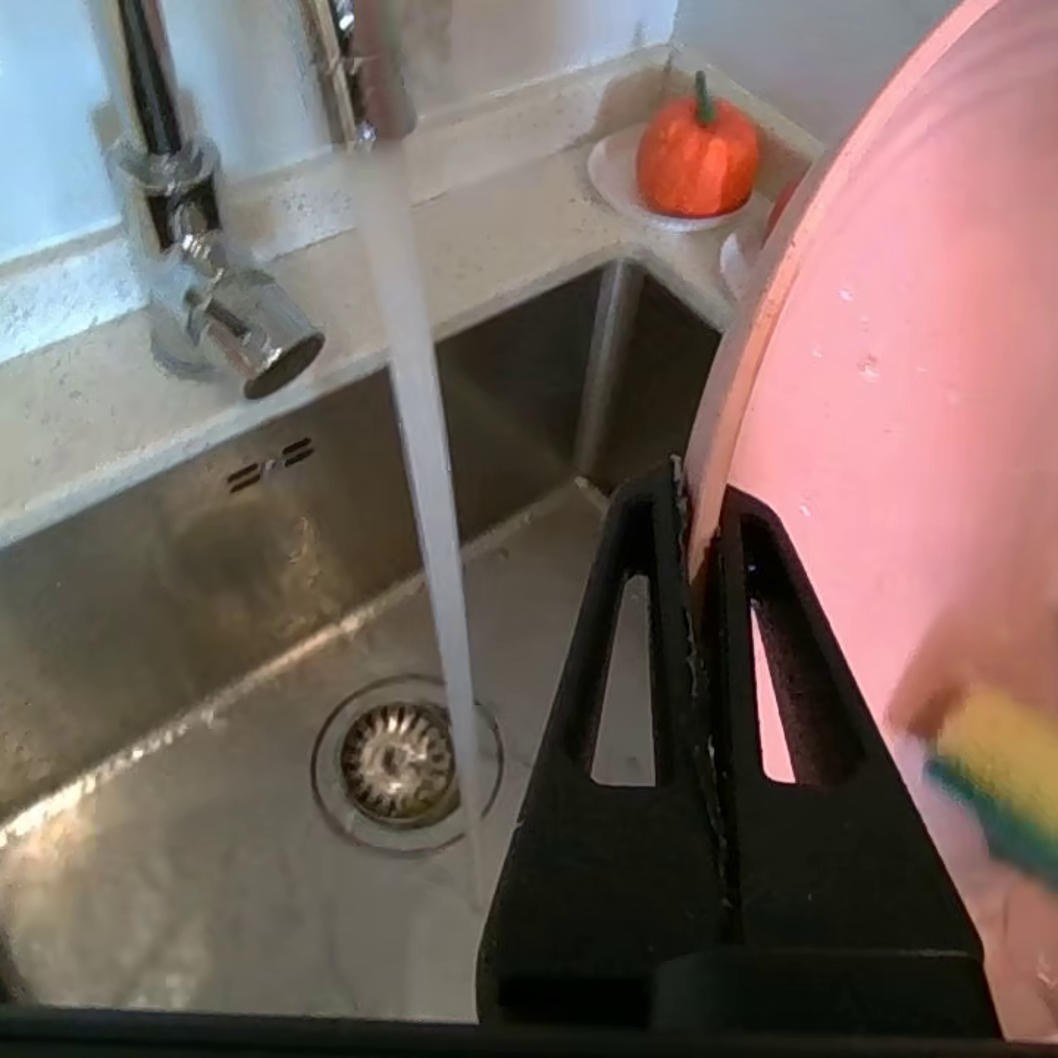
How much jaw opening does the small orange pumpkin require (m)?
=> Approx. 0.083 m
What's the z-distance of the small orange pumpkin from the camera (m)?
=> Approx. 0.574 m
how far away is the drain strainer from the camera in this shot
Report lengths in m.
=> Approx. 0.637 m
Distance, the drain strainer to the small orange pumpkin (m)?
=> Approx. 0.420 m
